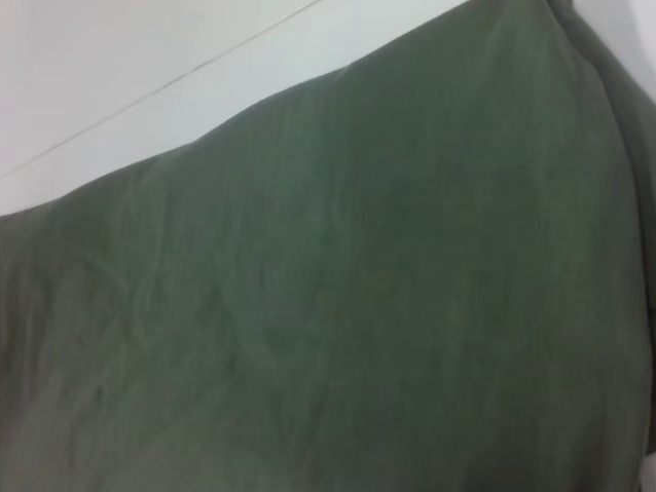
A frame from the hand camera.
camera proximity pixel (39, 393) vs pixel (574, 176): Pixel (574, 176).
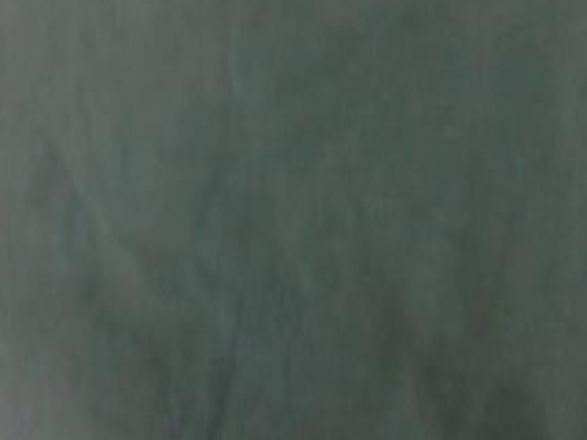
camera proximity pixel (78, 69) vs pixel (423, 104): Pixel (423, 104).
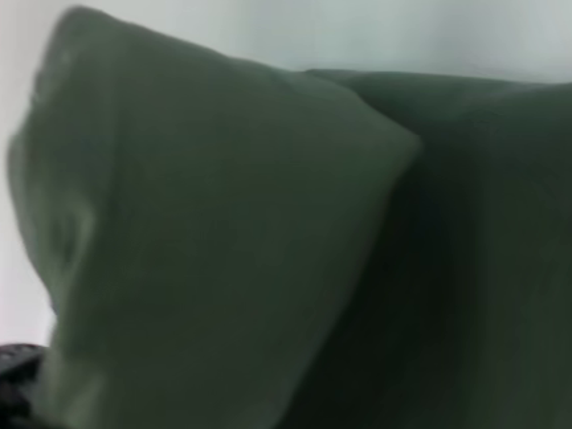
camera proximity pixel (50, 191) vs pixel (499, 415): Pixel (50, 191).
